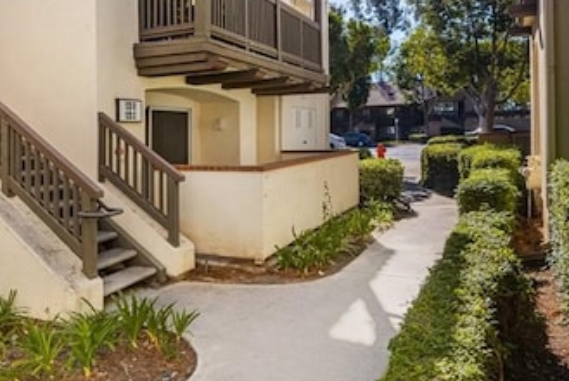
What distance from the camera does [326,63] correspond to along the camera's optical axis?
14521mm

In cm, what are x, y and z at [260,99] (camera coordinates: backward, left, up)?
(-1265, 65, 233)

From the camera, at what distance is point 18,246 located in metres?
5.07

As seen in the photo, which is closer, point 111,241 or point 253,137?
point 111,241

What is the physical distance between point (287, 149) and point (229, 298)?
28.7 ft

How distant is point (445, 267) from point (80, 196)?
386 cm

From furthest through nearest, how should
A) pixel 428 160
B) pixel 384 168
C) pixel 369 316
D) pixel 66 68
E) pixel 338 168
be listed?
pixel 428 160 → pixel 384 168 → pixel 338 168 → pixel 66 68 → pixel 369 316

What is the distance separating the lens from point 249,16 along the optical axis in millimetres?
8294

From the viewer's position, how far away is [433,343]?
11.2 ft

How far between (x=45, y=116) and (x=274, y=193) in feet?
12.0

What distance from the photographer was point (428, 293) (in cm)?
461

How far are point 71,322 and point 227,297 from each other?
1.97 meters

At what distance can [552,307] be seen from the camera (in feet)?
22.1

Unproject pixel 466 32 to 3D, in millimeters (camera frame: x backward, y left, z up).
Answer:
(-21185, -7284, 6540)

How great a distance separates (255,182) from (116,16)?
321 cm

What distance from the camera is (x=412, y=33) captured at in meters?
23.5

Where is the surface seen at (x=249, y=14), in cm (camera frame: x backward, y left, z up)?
(-829, 60, 300)

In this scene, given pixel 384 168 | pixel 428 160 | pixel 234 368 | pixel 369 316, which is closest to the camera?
pixel 234 368

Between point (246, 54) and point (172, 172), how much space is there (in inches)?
103

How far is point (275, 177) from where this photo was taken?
7.75m

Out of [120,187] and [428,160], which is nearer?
[120,187]

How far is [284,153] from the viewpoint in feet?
45.5
